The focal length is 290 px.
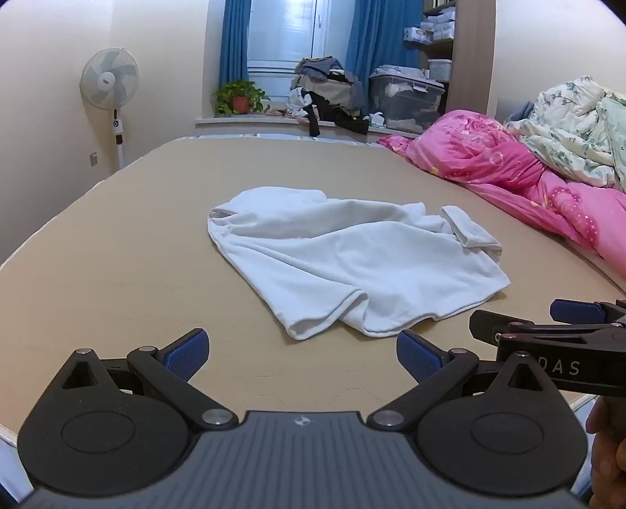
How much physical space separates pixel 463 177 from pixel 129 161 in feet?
7.18

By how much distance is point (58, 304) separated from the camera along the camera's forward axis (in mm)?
304

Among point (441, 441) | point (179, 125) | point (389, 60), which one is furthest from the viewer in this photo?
point (389, 60)

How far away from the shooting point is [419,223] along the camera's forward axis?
20.03 inches

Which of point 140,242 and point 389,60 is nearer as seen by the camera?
point 140,242

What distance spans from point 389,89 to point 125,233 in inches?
83.85

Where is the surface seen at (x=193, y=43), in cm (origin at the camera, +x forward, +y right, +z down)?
(153.2, -81.1, -154.9)

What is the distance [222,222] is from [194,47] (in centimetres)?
187.7

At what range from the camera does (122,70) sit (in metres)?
1.28

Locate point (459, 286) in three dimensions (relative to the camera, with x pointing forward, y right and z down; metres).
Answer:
(0.428, 0.244, 0.040)

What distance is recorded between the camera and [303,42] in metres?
2.17

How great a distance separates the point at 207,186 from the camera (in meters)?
0.73

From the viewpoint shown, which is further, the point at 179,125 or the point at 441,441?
the point at 179,125

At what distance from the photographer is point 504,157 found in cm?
91.1

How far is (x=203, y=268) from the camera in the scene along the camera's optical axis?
0.42 metres

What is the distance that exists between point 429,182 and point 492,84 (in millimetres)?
1708

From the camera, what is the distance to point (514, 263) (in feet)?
1.78
